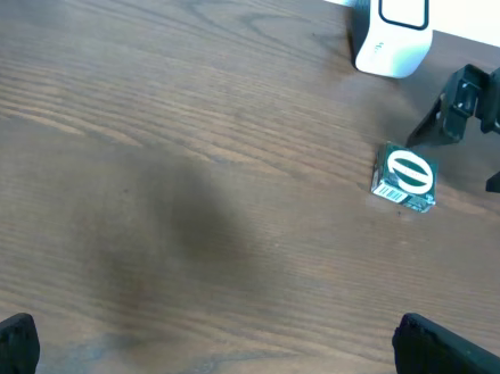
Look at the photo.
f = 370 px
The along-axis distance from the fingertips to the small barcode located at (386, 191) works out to 303 mm.
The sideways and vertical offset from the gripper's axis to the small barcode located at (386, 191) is 191 mm to the right and 94 mm down.
